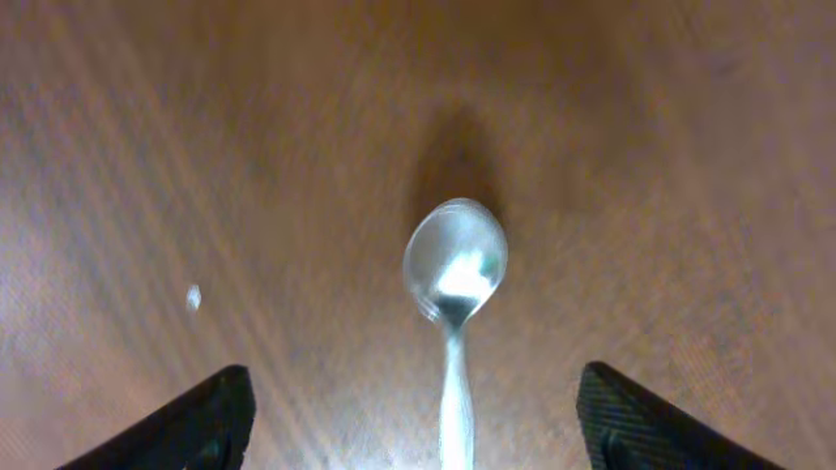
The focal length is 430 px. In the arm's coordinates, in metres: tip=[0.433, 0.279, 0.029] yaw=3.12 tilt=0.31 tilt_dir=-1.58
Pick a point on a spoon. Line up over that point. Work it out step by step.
Spoon: at (457, 248)
Spot straight below the gripper: (417, 325)
Gap right in the picture ~ 0.011 m
Gap up in the picture ~ 0.026 m
Picture right, in the arm's axes = (cos(yaw), sin(yaw)) = (cos(3.12), sin(3.12)) = (-1.000, 0.022)
Picture up, in the arm's axes = (-sin(yaw), cos(yaw)) = (-0.022, -1.000)
Move = gap right * picture right + gap up * picture up = 0.011 * (-1.000, 0.022) + 0.026 * (-0.022, -1.000) = (-0.012, -0.026) m
New position = tip + move = (0.433, 0.279) + (-0.012, -0.026) = (0.421, 0.253) m
Distance to move = sqrt((-0.012)**2 + (-0.026)**2) = 0.029 m
Lined up to begin with (within 0.02 m)? 0.029 >= 0.02, so no
